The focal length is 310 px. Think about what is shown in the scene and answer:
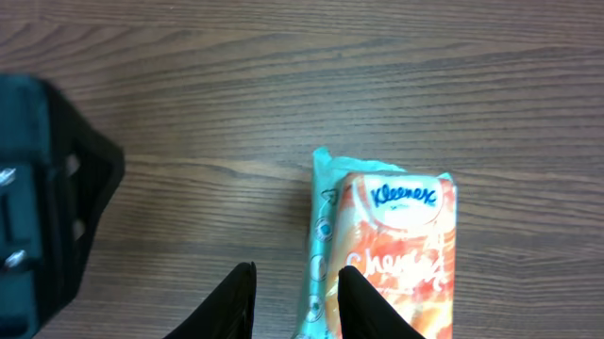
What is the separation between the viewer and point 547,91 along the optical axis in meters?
0.278

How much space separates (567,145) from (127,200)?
392 millimetres

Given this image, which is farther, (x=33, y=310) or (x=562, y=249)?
(x=562, y=249)

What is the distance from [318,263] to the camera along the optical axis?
5.90 inches

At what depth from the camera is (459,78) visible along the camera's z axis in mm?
278

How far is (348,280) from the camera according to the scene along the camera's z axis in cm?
8.2

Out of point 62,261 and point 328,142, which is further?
point 328,142

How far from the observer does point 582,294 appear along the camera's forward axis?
0.258m

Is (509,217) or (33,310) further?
(509,217)

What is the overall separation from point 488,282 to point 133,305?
0.300 meters

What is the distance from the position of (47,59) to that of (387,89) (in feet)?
1.017

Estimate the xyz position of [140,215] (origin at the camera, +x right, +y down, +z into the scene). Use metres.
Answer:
(-0.137, 0.040, 0.261)

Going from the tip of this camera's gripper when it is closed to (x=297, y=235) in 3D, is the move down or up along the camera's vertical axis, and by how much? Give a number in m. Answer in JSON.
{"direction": "down", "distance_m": 0.023}

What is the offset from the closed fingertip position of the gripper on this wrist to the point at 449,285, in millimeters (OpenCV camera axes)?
(65, 16, 37)

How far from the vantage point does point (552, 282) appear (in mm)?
259

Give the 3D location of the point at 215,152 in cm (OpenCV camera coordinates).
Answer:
(-7.4, -1.4, 26.8)

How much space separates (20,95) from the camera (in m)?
0.078

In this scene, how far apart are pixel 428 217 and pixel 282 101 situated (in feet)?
0.579

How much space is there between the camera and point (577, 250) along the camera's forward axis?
0.263 metres

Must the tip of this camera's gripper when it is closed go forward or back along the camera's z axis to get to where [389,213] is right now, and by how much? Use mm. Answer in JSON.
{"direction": "forward", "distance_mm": 42}

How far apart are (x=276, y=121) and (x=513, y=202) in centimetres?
22.1

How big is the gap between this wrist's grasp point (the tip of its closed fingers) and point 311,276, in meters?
0.059

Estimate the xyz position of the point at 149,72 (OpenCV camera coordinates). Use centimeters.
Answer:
(-13.6, -8.7, 27.6)

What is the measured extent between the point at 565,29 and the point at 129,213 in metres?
0.431

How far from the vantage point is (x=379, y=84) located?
0.277 m
